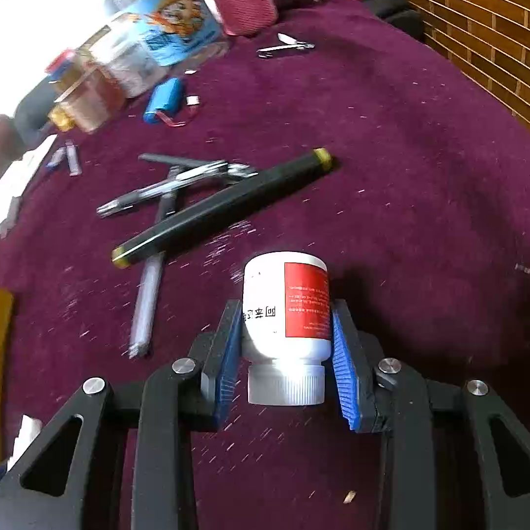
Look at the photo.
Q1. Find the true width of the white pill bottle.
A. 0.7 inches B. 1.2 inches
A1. B

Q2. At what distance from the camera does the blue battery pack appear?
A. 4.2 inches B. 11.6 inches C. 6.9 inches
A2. B

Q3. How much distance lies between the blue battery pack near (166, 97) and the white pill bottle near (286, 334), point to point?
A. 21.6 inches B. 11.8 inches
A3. B

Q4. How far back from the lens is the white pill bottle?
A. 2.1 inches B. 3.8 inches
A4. B

